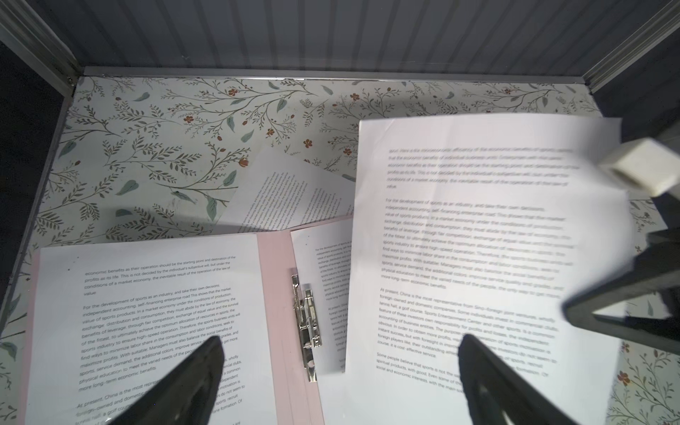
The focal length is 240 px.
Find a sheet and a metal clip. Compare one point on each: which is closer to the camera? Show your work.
Sheet: pixel (291, 193), depth: about 40.2 cm
Metal clip: pixel (303, 306), depth: about 34.6 cm
Comparison: 34.6 < 40.2
Closer: metal clip
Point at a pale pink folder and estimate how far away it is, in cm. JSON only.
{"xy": [296, 393], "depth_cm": 31.0}
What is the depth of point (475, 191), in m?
0.20
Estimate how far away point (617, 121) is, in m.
0.17
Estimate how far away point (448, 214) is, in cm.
20.8
